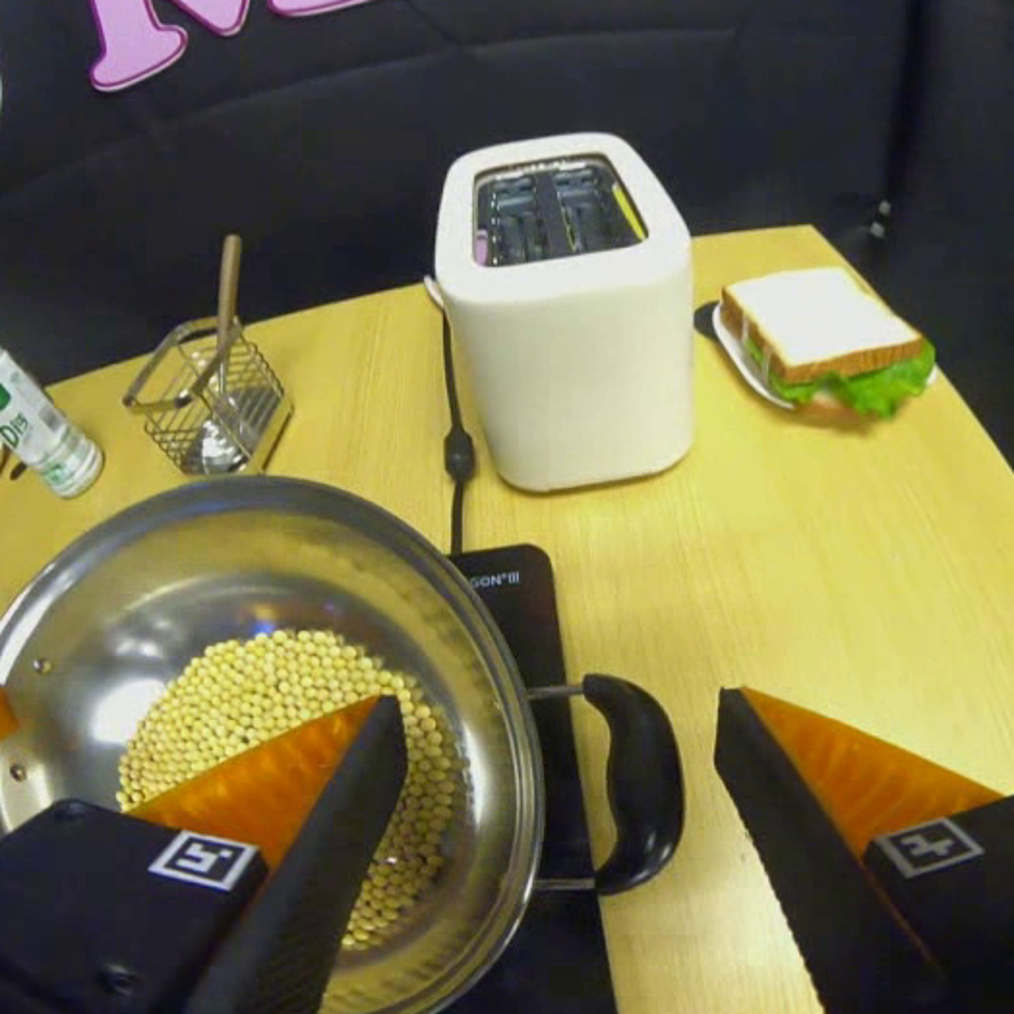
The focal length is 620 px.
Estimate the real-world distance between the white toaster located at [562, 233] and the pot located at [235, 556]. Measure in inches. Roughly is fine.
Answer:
9 inches
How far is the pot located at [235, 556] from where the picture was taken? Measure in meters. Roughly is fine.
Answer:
0.25 meters
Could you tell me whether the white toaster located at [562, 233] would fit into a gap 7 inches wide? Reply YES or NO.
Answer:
YES
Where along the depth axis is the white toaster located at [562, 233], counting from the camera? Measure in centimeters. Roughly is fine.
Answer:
30 centimeters
